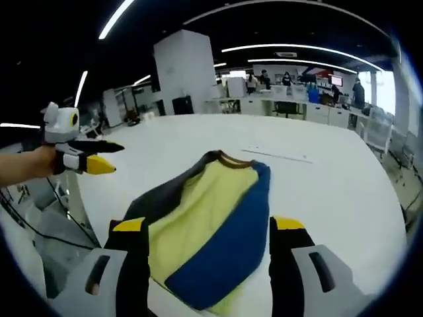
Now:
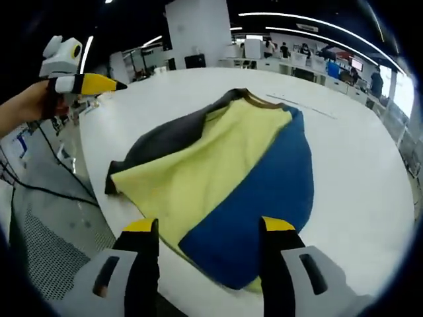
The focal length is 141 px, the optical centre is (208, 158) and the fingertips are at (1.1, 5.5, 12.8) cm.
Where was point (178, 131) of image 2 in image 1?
[160, 199]
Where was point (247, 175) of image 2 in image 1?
[212, 236]
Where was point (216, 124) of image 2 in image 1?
[193, 189]
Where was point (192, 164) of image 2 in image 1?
[172, 229]
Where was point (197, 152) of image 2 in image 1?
[176, 219]
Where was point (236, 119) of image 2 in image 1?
[209, 185]
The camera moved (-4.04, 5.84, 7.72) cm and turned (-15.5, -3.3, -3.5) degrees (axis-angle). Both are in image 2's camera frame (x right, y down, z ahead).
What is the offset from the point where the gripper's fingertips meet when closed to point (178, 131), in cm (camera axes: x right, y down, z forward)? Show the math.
Match in image 1: (160, 199)
Lens distortion: too large to triangulate
Depth by eye ≈ 27.3 cm
Right of the camera ≈ -6.0 cm
Down from the camera ≈ -5.6 cm
From the fingertips = (right, down, depth) − fingertips = (-6.0, -5.6, 27.3) − (1.1, 5.5, 12.8) = (-7.1, -11.1, 14.5) cm
Between the fingers? no
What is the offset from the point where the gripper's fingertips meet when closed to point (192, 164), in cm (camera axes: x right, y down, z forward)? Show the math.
Match in image 1: (172, 229)
Lens distortion: too large to triangulate
Depth by eye ≈ 22.1 cm
Right of the camera ≈ -2.7 cm
Down from the camera ≈ 0.9 cm
From the fingertips = (right, down, depth) − fingertips = (-2.7, 0.9, 22.1) − (1.1, 5.5, 12.8) = (-3.8, -4.6, 9.3) cm
Between the fingers? no
